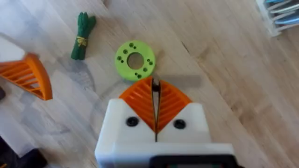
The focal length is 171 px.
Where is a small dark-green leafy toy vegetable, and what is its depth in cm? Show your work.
Pixel: (82, 35)
Edges: (79, 60), (88, 15)
Apparent span = sqrt((88 - 79)**2 + (60 - 15)**2) = 46 px
Real span ~ 9.6 cm
Depth = focal length * real span / apparent span = 171 * 9.6 / 46 = 35.7 cm
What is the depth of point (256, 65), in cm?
41.5
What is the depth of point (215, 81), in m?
0.409
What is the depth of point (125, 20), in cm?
38.5
